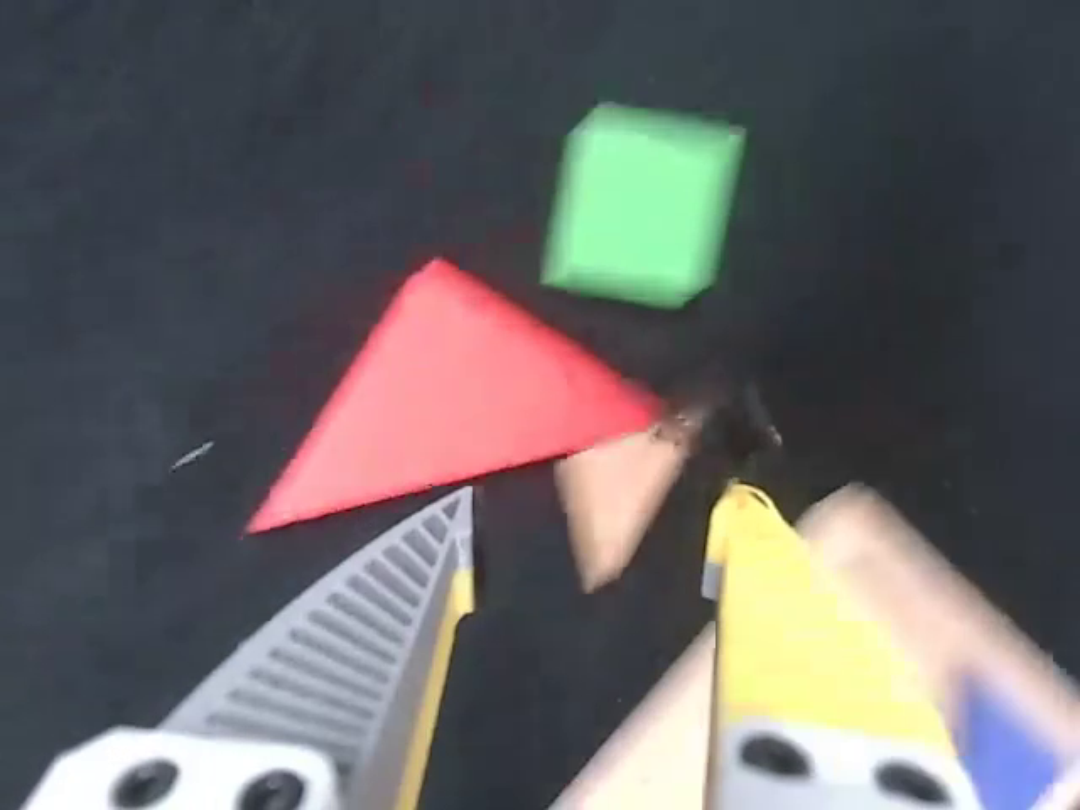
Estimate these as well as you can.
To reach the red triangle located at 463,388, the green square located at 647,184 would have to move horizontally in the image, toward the left.
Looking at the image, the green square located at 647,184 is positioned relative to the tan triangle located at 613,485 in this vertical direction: up.
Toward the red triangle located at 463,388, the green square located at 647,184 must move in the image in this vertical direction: down.
